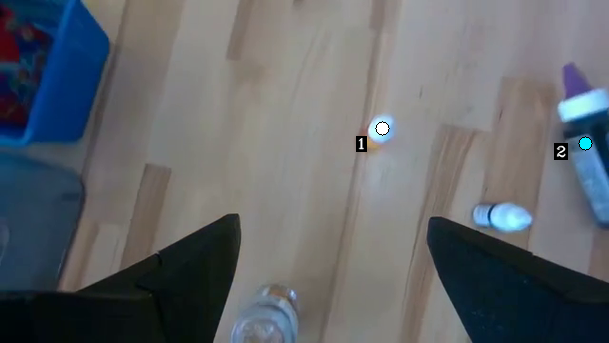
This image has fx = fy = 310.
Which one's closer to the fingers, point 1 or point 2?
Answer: point 1
